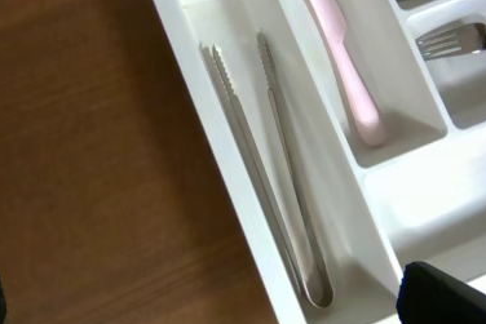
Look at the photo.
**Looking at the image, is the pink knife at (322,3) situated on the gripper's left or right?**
right

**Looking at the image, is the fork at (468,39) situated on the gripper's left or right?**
right

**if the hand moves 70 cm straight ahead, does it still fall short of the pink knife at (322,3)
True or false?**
false

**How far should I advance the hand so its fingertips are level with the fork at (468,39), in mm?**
294 mm

